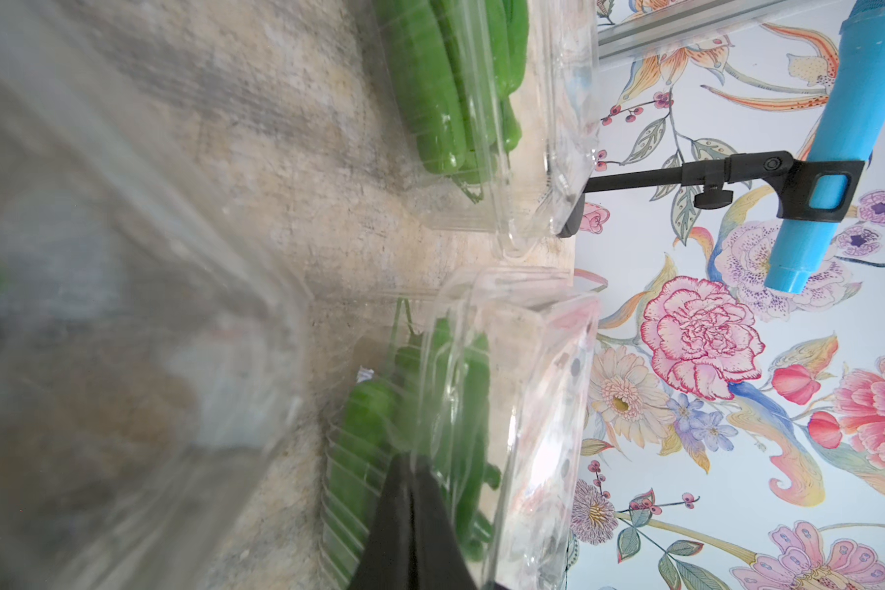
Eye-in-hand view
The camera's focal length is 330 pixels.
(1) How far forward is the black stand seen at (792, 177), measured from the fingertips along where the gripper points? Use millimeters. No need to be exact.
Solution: 239
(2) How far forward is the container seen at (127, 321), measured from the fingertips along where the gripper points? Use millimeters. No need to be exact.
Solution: 8
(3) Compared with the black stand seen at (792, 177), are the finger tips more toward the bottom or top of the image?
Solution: bottom
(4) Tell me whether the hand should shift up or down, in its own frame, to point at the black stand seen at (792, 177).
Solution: up
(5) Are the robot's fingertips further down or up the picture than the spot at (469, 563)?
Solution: up
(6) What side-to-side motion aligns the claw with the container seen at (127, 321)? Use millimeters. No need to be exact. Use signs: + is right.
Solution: -72
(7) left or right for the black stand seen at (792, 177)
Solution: right
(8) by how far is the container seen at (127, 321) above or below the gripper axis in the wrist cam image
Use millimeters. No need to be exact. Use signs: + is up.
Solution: +44
